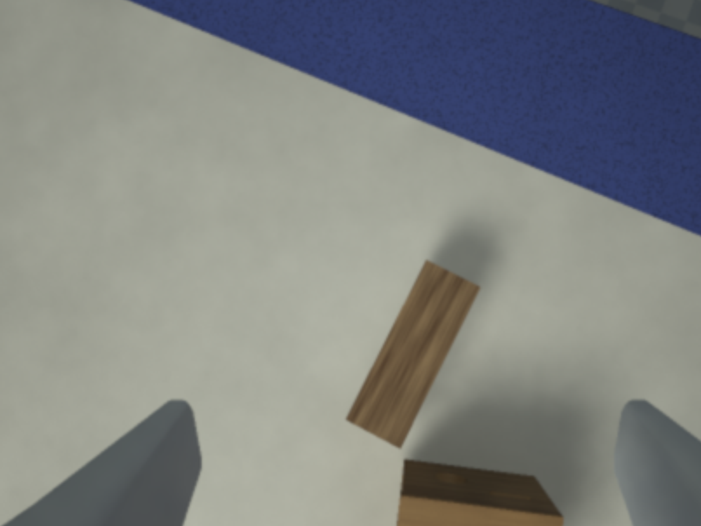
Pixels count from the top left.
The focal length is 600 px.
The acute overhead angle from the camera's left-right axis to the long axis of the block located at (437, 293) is 63°.
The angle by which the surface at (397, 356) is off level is 0°.
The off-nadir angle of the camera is 8°.
